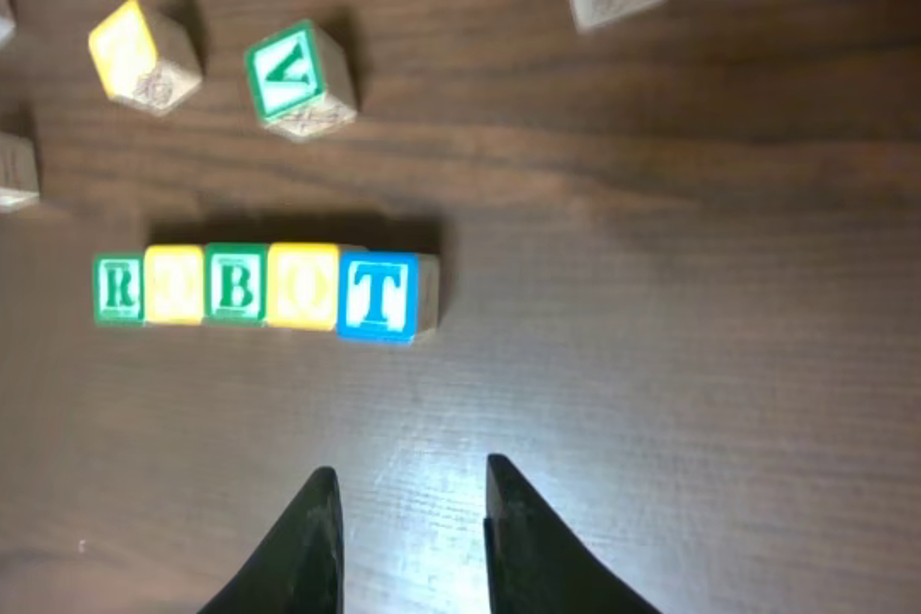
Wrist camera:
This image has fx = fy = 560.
the yellow block at 171,261 lateral offset	0.093 m to the left
the green block at 236,261 left/right from fingers	0.063 m to the left
